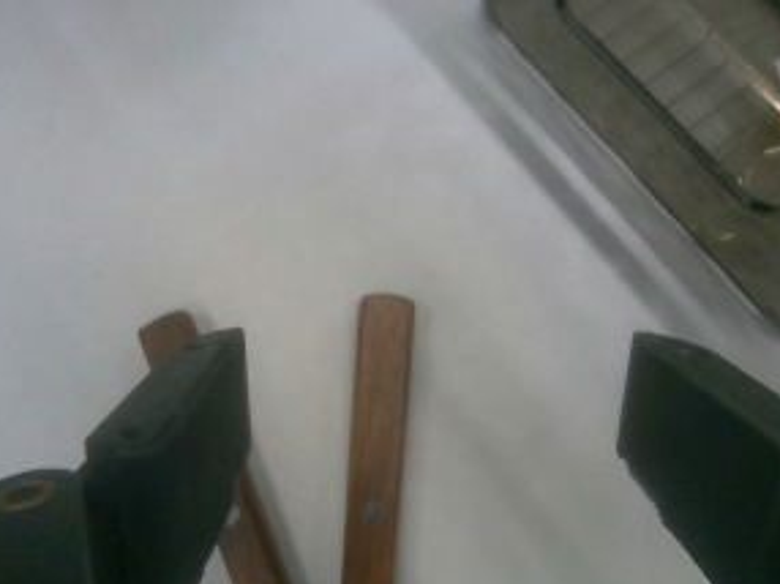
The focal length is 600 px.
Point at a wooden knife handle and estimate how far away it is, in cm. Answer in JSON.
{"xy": [388, 309], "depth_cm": 17.1}
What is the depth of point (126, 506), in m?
0.067
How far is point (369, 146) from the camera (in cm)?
19.5
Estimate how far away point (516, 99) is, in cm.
19.4
